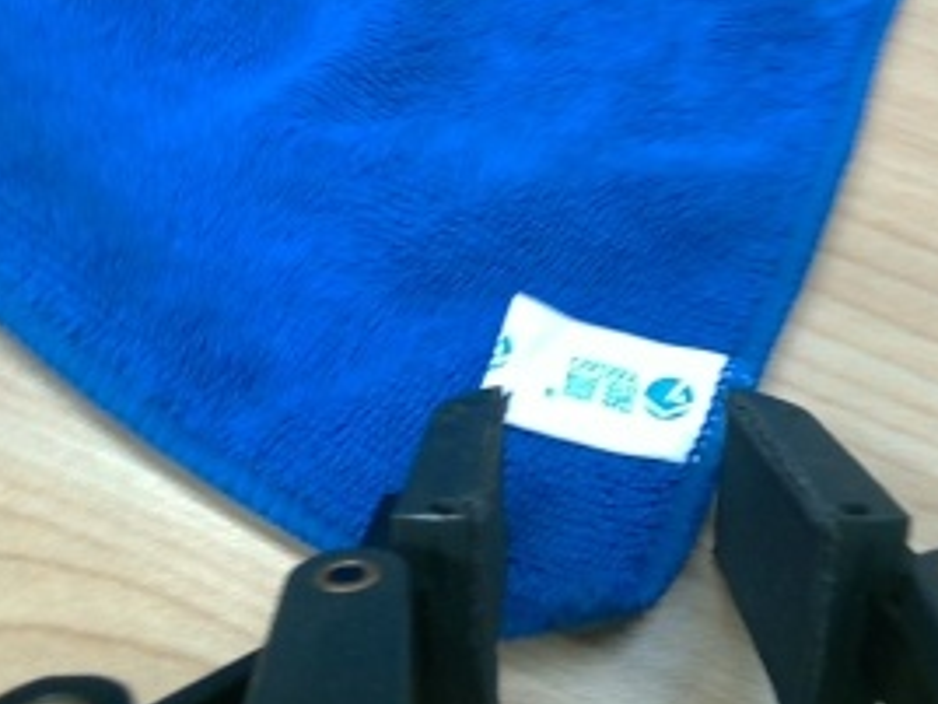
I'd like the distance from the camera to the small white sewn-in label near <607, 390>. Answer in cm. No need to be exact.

Roughly 10 centimetres.

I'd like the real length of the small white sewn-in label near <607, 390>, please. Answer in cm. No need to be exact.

I'd say 3 centimetres.

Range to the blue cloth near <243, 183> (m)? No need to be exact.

The depth is 0.13 metres.

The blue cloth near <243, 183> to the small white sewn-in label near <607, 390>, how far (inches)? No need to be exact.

Roughly 3 inches.

